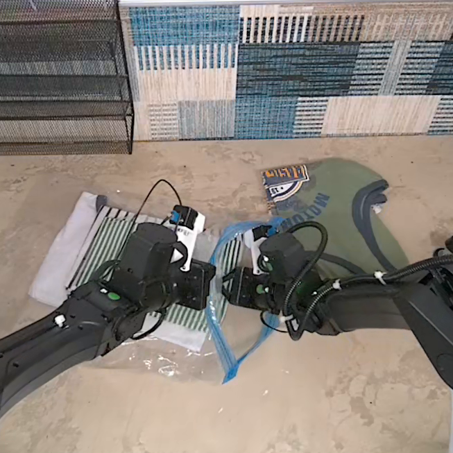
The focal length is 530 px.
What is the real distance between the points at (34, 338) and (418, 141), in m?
1.029
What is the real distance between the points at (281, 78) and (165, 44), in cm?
26.1
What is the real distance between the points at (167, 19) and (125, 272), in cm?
56.7
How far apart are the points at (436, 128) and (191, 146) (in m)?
0.587
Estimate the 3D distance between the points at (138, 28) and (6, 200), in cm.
46.4
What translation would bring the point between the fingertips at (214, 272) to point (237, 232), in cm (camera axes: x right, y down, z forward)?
4.0, -6.3, 2.9
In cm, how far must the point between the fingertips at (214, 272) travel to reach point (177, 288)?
13.2
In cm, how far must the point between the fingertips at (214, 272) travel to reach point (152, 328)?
14.6
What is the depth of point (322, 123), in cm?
123.8
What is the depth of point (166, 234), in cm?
70.2
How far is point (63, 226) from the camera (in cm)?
107.1
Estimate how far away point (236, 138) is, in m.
1.256
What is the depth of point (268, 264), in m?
0.803
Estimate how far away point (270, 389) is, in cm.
87.4
